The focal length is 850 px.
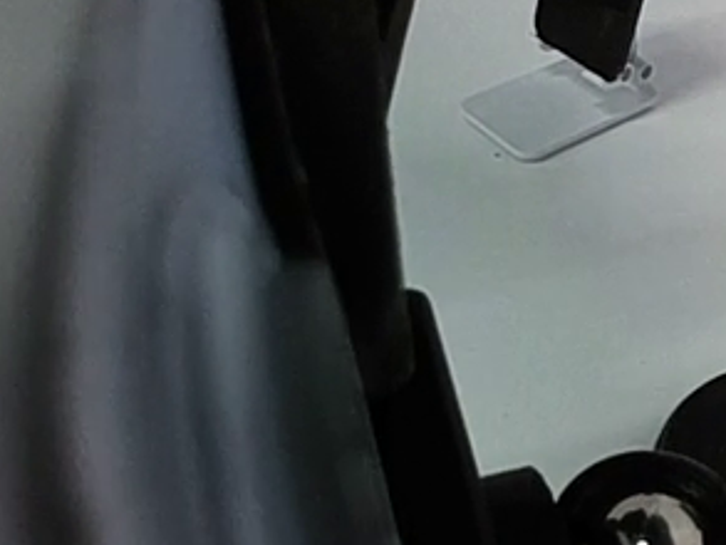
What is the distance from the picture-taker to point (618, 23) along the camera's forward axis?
1.433 ft

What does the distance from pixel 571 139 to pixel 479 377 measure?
17.5 centimetres

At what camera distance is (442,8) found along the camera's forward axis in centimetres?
59.8

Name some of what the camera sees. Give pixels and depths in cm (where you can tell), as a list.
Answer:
- big blurred grey slab (48, 484)
- white stand (556, 112): 48.8 cm

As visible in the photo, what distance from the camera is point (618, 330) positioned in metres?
0.373

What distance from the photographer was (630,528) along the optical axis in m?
0.097

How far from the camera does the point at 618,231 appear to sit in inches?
16.51

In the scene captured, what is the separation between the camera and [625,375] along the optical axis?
0.355 metres

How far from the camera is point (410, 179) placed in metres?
0.462

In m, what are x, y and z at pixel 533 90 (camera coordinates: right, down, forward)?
(0.103, -0.112, 0.506)

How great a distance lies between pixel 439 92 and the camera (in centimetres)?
51.9

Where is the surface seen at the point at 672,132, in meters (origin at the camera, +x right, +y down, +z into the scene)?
(0.180, -0.084, 0.474)
